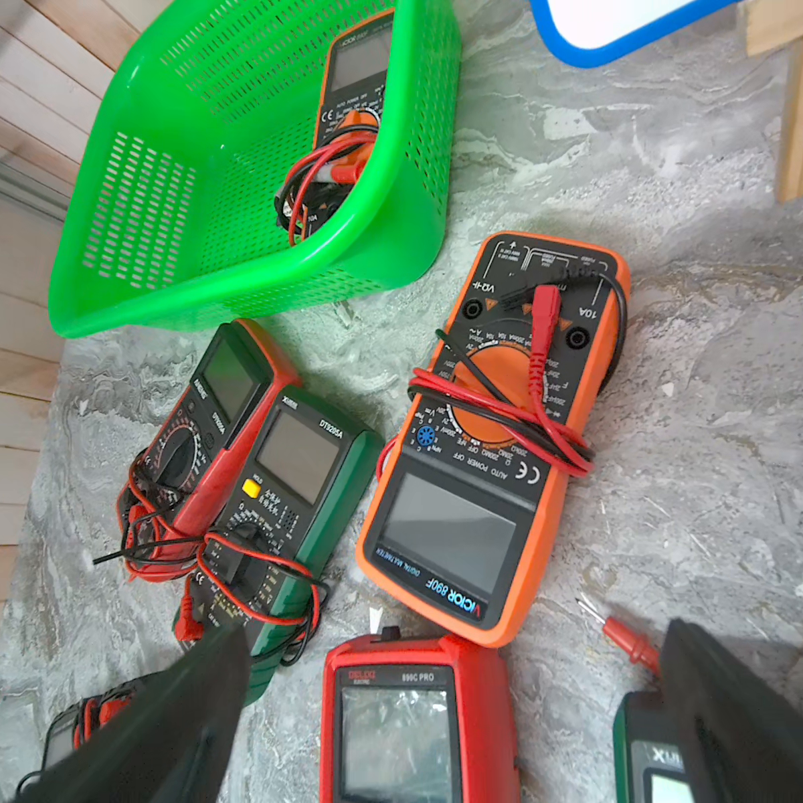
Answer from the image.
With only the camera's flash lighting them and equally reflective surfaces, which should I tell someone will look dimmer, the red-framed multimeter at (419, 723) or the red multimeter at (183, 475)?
the red multimeter

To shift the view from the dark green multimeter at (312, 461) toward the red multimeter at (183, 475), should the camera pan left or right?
left

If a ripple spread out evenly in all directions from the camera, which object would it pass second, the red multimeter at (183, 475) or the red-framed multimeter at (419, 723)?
the red multimeter

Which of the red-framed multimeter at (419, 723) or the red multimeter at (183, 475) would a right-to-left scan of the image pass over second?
the red multimeter

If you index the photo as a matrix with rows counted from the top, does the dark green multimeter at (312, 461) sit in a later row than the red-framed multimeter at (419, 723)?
no

